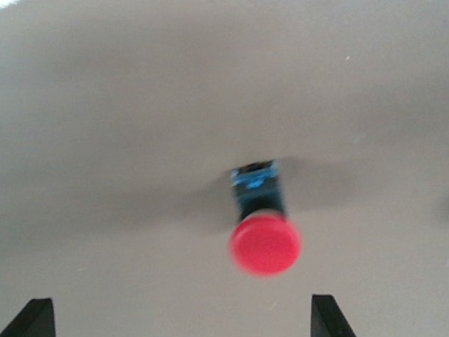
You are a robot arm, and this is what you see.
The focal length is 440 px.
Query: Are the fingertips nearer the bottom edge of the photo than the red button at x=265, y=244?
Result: yes
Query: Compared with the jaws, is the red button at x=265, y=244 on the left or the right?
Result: right
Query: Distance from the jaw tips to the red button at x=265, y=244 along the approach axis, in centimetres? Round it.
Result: 7
